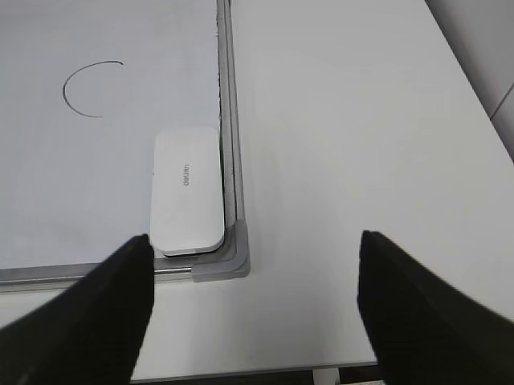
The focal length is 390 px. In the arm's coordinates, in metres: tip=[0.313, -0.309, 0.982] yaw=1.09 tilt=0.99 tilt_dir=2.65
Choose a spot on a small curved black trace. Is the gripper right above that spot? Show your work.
Small curved black trace: pixel (113, 62)
Spot straight below the gripper: (246, 359)
Gap right in the image ≈ -0.159 m
Gap up in the image ≈ 0.333 m
Image right, in the arm's axes = (cos(yaw), sin(yaw)) = (cos(1.09), sin(1.09)) = (0.462, 0.887)
Image up, in the arm's axes = (-sin(yaw), cos(yaw)) = (-0.887, 0.462)
Move = gap right × image right + gap up × image up = -0.159 × (0.462, 0.887) + 0.333 × (-0.887, 0.462) = (-0.369, 0.013) m
Target = tip + move = (0.313, -0.309) + (-0.369, 0.013) = (-0.056, -0.296) m
Length of the move = √((-0.369)² + 0.013²) = 0.369 m
Lined up (within 0.02 m)? 0.369 ≥ 0.02, so no
